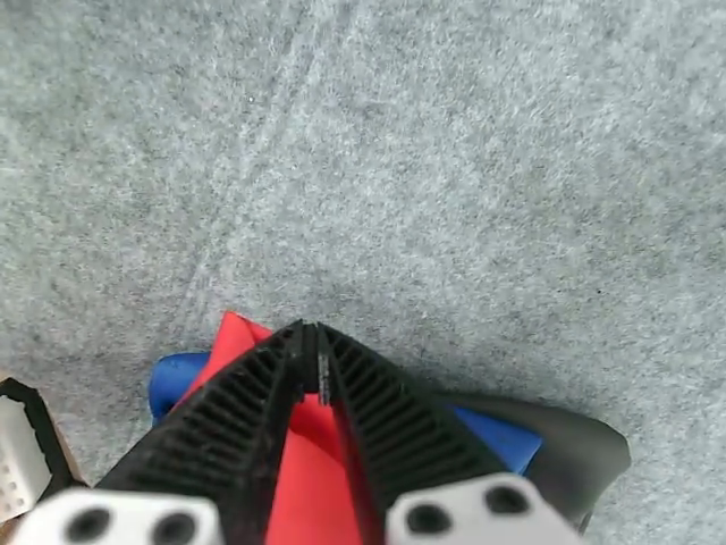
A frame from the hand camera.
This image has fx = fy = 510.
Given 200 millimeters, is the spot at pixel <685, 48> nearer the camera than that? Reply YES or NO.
YES

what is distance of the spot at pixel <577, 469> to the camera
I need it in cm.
20.6 centimeters

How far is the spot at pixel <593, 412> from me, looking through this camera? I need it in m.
0.212 meters

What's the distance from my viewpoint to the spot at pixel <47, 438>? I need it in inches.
9.2 inches

